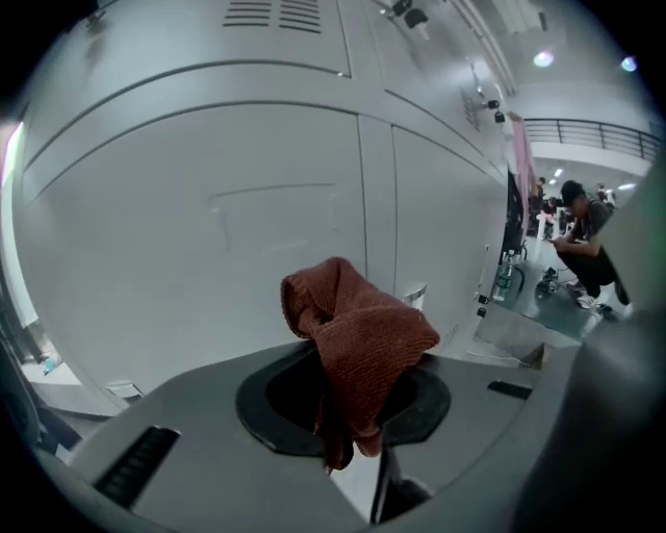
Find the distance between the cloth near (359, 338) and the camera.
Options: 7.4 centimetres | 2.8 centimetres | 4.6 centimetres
7.4 centimetres
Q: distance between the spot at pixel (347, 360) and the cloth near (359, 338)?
1.3 centimetres
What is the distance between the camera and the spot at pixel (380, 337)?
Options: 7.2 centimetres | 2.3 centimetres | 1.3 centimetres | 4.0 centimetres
7.2 centimetres
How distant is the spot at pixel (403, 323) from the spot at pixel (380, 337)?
1.4 centimetres
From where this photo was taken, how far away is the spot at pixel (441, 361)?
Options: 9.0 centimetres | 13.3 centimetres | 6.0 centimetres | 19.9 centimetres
6.0 centimetres
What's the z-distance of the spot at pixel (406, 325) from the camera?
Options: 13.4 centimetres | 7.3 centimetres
7.3 centimetres
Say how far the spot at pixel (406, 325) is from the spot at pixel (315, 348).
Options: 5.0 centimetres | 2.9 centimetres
5.0 centimetres
